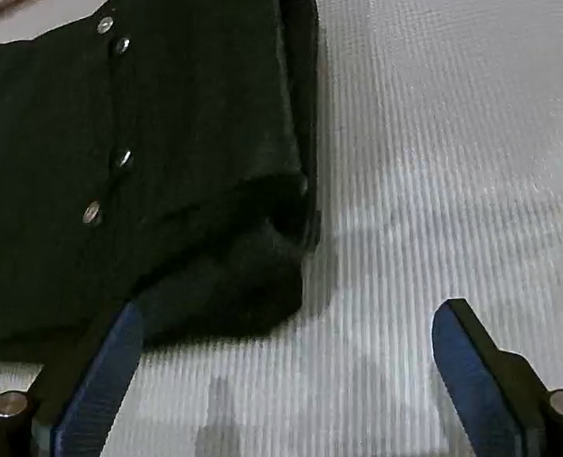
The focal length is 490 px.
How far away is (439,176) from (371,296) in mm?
55

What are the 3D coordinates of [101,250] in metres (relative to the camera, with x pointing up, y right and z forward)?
(-0.009, -0.068, 0.178)

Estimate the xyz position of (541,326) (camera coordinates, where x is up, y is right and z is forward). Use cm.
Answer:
(-3.5, 8.7, 14.7)

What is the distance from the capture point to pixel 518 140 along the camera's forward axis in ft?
0.589

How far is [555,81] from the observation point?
184 mm

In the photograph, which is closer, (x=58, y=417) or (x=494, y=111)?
(x=58, y=417)

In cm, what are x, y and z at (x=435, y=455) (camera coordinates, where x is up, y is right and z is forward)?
(-7.5, 4.9, 14.1)

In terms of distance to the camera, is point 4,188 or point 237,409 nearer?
point 237,409

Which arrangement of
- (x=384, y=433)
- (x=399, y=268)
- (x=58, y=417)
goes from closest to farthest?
(x=58, y=417) → (x=384, y=433) → (x=399, y=268)

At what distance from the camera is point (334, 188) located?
0.656 ft

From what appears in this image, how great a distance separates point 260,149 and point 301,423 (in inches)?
3.73

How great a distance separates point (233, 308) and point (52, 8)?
376mm

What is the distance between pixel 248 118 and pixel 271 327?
7.6 cm

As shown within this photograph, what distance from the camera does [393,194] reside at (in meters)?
0.189

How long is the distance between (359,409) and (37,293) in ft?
0.438

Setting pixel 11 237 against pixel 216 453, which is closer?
pixel 216 453

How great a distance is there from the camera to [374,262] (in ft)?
0.589

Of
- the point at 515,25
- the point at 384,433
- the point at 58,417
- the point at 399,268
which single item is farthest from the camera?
the point at 515,25

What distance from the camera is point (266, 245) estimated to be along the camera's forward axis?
14.5 centimetres

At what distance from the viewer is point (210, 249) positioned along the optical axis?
152mm

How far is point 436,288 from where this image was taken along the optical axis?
0.549ft

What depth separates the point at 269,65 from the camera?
15.7 cm

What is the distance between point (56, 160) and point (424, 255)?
6.85 inches
